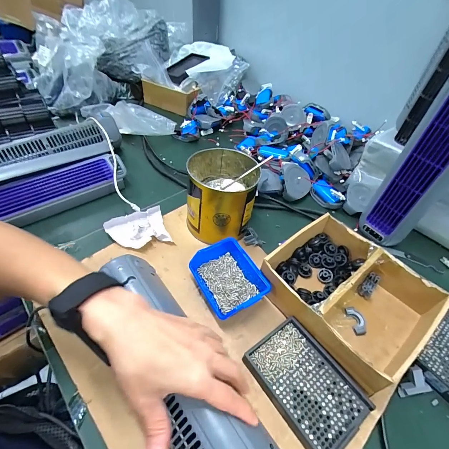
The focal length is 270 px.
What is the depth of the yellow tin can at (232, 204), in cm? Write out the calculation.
Edges: (213, 147), (213, 243)
Real size ≈ 16.9 cm
Size in the image = 243 − 147 = 96 px
Distance = focal length × real size ÷ size in the image = 270 × 16.9 ÷ 96 = 47.5 cm
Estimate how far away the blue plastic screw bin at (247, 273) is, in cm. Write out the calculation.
Edges: (208, 245), (247, 307)
Real size ≈ 11.1 cm
Size in the image = √((247 − 208)² + (307 − 245)²) = 73 px
Distance = focal length × real size ÷ size in the image = 270 × 11.1 ÷ 73 = 41.1 cm
